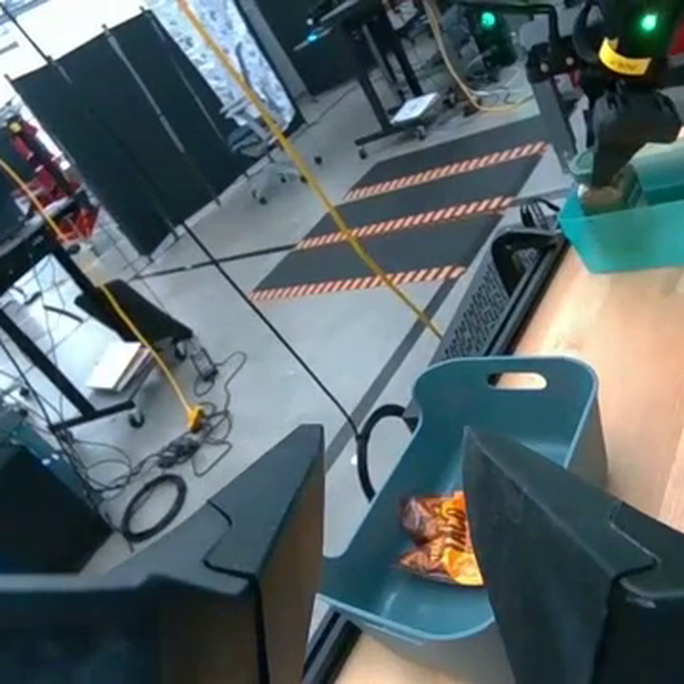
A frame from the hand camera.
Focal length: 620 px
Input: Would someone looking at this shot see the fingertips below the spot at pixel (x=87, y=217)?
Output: Yes.
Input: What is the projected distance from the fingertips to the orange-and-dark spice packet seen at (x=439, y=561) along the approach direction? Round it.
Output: The orange-and-dark spice packet seen at (x=439, y=561): 24 cm.
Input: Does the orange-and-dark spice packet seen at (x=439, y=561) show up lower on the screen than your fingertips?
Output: Yes.
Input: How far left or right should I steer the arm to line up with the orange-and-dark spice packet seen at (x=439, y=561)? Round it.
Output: Roughly 5 cm right.
